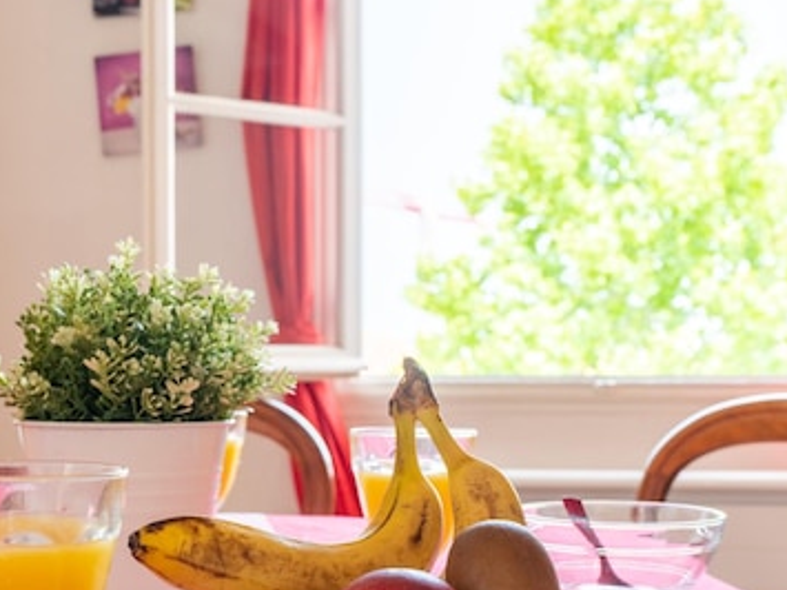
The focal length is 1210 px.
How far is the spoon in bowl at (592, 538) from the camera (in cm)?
108.9
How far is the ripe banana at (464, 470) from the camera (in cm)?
98.2
